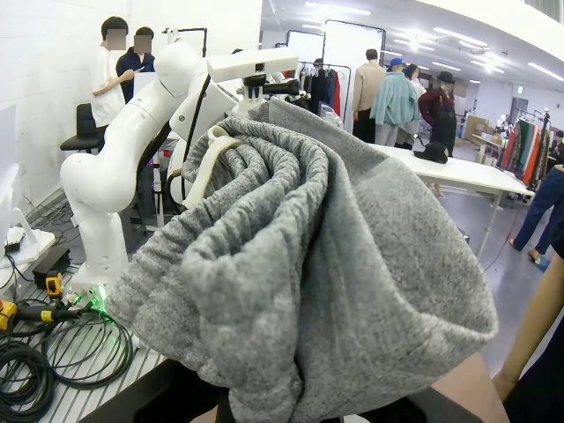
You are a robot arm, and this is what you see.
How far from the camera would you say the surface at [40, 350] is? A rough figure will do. 0.56 m
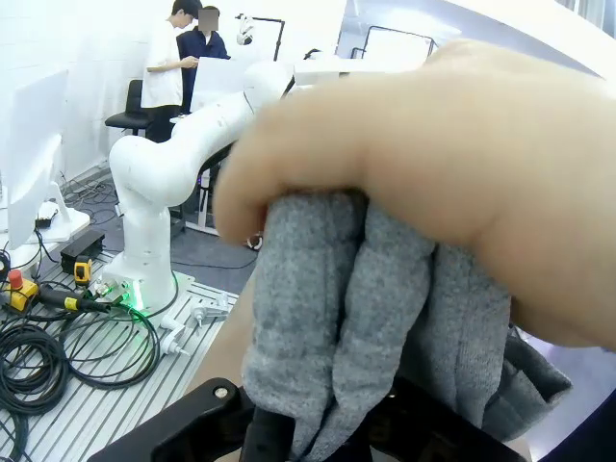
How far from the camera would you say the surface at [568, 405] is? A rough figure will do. 1.53 m
